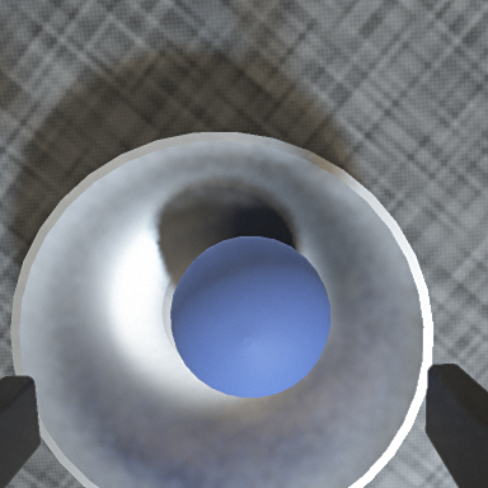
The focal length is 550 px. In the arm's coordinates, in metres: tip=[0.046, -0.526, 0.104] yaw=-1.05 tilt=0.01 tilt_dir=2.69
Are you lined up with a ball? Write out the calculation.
Ball: pixel (250, 317)
Spot straight below the gripper: (241, 349)
Gap right in the picture ≈ 0.004 m
Gap up in the picture ≈ 0.011 m
Picture right, in the arm's axes = (cos(yaw), sin(yaw)) = (cos(-1.05), sin(-1.05)) = (0.498, -0.867)
Picture up, in the arm's axes = (-sin(yaw), cos(yaw)) = (0.867, 0.498)
Move = gap right × picture right + gap up × picture up = 0.004 × (0.498, -0.867) + 0.011 × (0.867, 0.498) = (0.012, 0.002) m
Target = tip + move = (0.046, -0.526) + (0.012, 0.002) = (0.058, -0.524) m
Distance to move = √(0.012² + 0.002²) = 0.012 m
Lined up (within 0.02 m)? 0.012 < 0.02, so yes
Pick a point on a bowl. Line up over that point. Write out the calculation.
Bowl: pixel (130, 357)
Spot straight below the gripper: (241, 349)
Gap right in the picture ≈ -0.049 m
Gap up in the picture ≈ -0.021 m
Picture right, in the arm's axes = (cos(yaw), sin(yaw)) = (cos(-1.05), sin(-1.05)) = (0.498, -0.867)
Picture up, in the arm's axes = (-sin(yaw), cos(yaw)) = (0.867, 0.498)
Move = gap right × picture right + gap up × picture up = -0.049 × (0.498, -0.867) + (-0.021) × (0.867, 0.498) = (-0.043, 0.032) m
Target = tip + move = (0.046, -0.526) + (-0.043, 0.032) = (0.003, -0.494) m
Distance to move = √((-0.043)² + 0.032²) = 0.054 m
Already lined up (within 0.02 m)? 0.054 ≥ 0.02, so no
